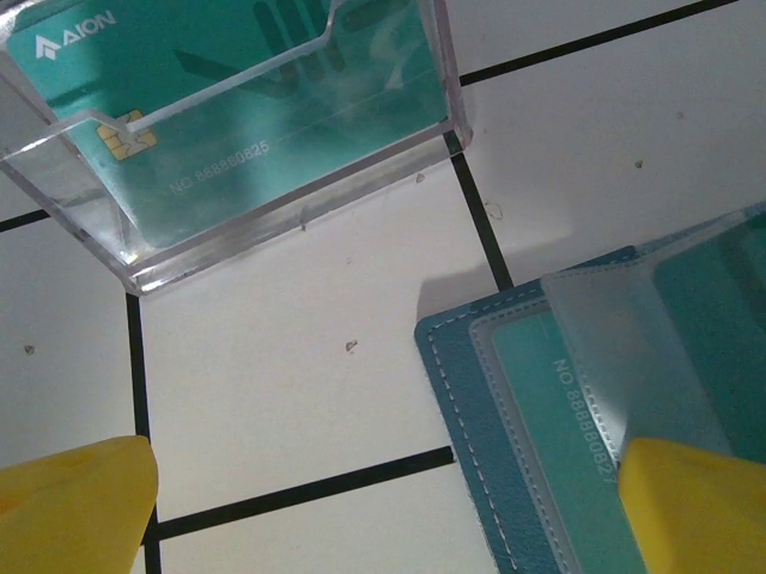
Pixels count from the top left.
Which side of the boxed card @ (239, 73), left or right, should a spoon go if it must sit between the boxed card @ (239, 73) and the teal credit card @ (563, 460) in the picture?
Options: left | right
right
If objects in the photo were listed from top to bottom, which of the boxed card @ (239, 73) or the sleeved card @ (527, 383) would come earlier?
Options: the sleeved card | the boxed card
the boxed card
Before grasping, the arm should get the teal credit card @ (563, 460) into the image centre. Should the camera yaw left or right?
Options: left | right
right
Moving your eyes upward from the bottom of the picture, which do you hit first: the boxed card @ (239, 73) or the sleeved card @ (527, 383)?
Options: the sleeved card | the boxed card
the sleeved card
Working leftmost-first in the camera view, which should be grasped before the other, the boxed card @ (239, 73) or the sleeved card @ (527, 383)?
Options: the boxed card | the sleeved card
the boxed card
